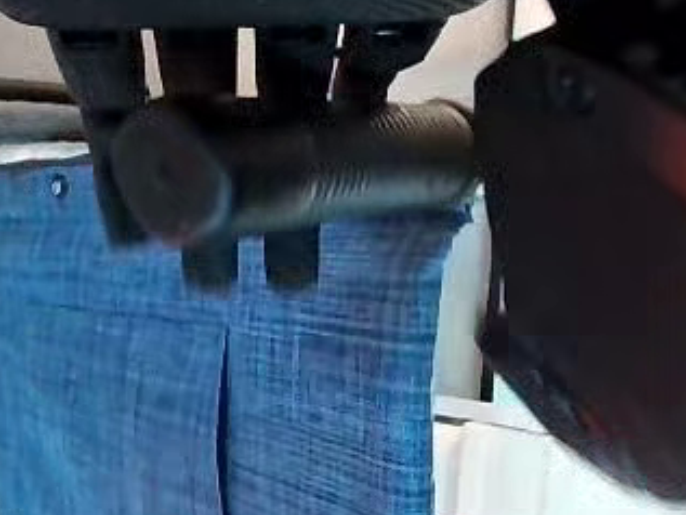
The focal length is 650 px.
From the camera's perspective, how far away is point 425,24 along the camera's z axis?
10.0 centimetres

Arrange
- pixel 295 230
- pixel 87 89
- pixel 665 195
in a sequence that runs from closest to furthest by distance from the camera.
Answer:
pixel 665 195, pixel 87 89, pixel 295 230

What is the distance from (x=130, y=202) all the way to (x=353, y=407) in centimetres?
18.0

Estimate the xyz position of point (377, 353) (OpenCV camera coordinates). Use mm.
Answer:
(13, 38, 264)

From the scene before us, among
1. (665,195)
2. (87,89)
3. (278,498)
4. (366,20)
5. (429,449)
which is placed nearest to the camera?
(665,195)

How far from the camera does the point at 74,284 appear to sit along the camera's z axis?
0.374m

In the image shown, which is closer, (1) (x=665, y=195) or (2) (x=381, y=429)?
(1) (x=665, y=195)

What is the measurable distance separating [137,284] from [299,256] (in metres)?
0.215

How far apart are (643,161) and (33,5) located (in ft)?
0.217

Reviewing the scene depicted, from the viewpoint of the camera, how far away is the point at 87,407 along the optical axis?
382 mm

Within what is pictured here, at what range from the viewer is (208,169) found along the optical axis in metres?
0.115

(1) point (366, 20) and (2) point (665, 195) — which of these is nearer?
(2) point (665, 195)

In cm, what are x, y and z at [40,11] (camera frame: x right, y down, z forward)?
(-3.6, -2.9, 7.4)

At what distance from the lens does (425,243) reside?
0.243 meters

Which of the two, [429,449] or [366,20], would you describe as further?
[429,449]

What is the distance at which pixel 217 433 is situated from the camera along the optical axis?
0.323 meters

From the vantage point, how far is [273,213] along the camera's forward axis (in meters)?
0.125

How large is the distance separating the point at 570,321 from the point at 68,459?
0.392 m

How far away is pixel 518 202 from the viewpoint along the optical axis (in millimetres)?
80

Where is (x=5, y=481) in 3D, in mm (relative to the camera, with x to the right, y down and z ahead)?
(-239, 160, 442)

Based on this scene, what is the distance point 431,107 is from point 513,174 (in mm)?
82

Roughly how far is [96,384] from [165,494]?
3.08 inches

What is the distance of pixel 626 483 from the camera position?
3.47 inches
